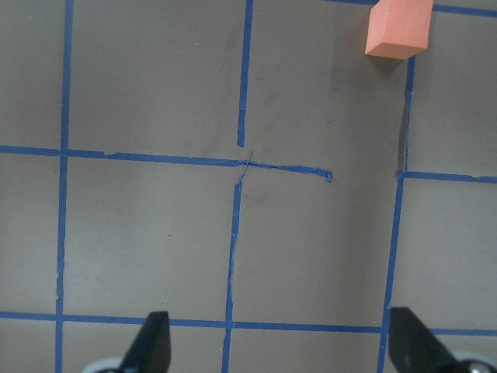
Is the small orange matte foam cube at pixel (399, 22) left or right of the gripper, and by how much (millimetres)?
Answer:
right 173
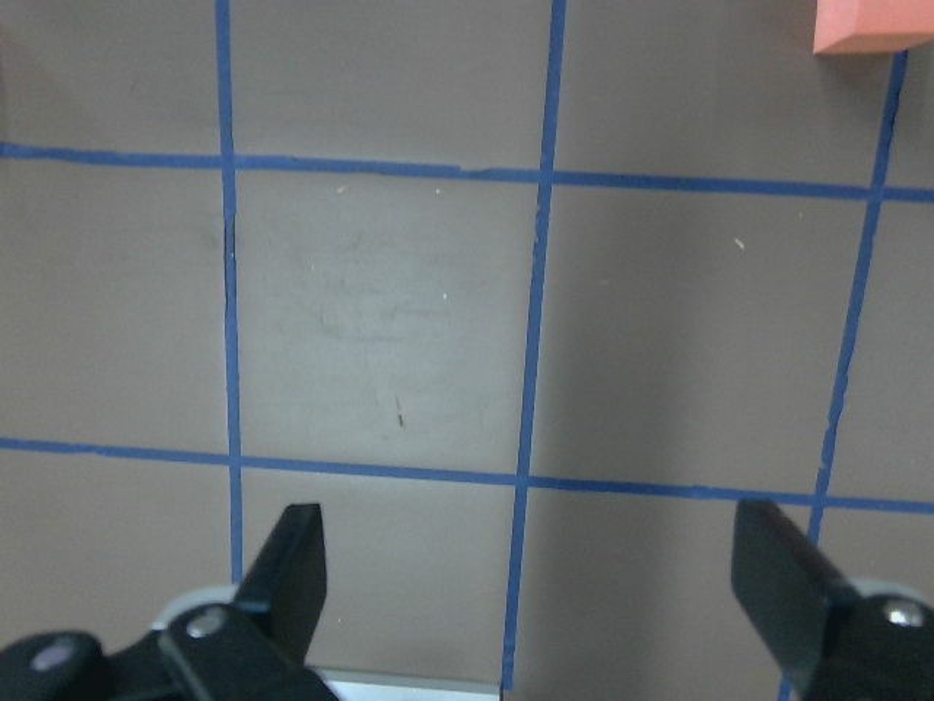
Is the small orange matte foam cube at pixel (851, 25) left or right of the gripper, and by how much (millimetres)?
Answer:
right 213
